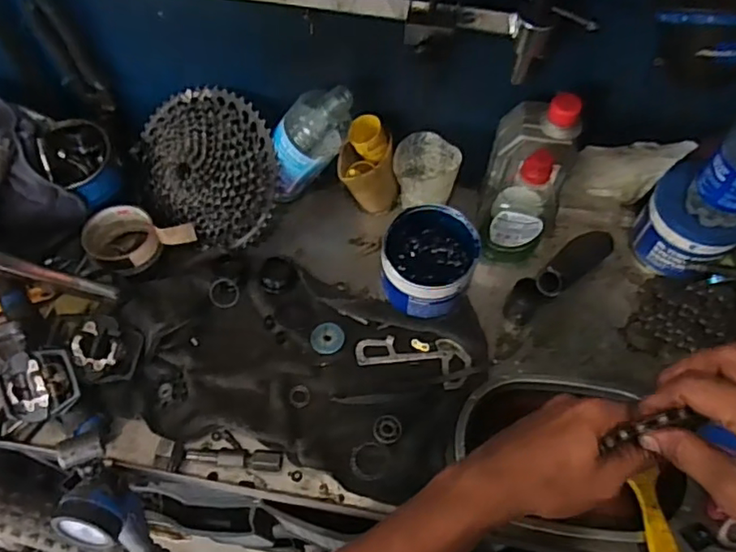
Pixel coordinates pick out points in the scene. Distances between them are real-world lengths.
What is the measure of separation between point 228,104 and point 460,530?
538 mm

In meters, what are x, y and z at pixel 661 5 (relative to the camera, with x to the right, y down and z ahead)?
(0.247, -0.227, 0.515)

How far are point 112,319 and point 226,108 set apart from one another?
10.81 inches

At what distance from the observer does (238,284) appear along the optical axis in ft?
2.259

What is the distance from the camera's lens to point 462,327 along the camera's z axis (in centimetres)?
66.5

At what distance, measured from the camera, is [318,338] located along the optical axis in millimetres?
638

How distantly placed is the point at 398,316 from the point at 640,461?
0.326 m

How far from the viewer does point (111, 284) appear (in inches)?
25.50

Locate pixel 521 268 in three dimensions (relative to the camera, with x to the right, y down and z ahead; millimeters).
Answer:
(187, -7, 720)

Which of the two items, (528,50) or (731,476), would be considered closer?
(731,476)

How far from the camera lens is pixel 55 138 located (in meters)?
0.690

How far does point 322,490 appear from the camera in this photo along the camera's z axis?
561 millimetres

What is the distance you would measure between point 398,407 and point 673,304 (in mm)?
338

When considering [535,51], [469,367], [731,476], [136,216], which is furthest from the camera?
[136,216]

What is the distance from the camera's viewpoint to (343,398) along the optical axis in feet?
1.994

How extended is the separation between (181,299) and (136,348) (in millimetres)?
76

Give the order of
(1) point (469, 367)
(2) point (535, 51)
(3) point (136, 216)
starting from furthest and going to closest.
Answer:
(3) point (136, 216) → (1) point (469, 367) → (2) point (535, 51)

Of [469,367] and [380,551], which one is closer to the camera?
[380,551]

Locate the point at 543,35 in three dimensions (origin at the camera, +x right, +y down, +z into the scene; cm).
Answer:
(15.8, -21.6, 54.7)

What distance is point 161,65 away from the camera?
0.694 m

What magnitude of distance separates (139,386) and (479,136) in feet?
1.566

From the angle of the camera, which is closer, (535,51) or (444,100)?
(535,51)

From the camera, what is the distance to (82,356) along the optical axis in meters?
0.599
